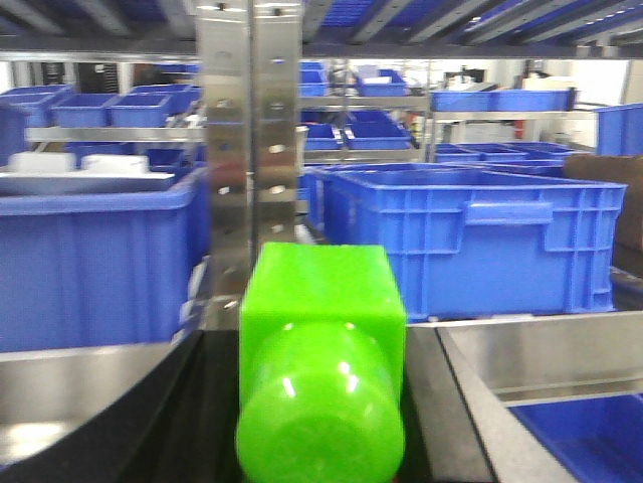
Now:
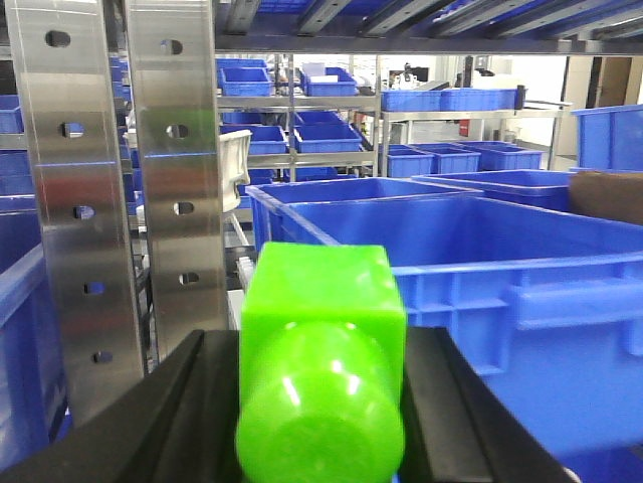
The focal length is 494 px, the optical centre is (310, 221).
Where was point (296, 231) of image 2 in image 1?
[340, 185]
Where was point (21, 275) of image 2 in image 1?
[184, 182]
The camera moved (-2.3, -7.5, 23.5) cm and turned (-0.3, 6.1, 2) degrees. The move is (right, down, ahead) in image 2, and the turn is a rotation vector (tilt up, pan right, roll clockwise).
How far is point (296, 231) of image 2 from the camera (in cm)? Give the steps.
Same point in image 1: (340, 185)
Lens distortion: small
Without the rotation = (340, 185) rotated by (0.3, -6.1, -2) degrees = (286, 182)
Disparity in y = 182 - 231 = -49 px
Pixels from centre = 182 - 221 = -39 px
Depth = (focal length * move down - pixels from centre * move ahead) / disparity = (494 * (-7.5) - (-39) * 23.5) / (-49) = (-3705 - (-916.5)) / (-49) = -2788.5 / (-49) = 56.9 cm
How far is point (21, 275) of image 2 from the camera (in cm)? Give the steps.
Same point in image 1: (184, 182)
Lens distortion: small
Without the rotation = (184, 182) rotated by (0.3, -6.1, -2) degrees = (125, 184)
Disparity in x = 125 - 21 = 104 px
Pixels from centre = 125 - 310 = -185 px
Depth = (focal length * move right - pixels from centre * move ahead) / disparity = (494 * (-2.3) - (-185) * 23.5) / 104 = (-1136.2 - (-4347.5)) / 104 = 3211.3 / 104 = 30.9 cm
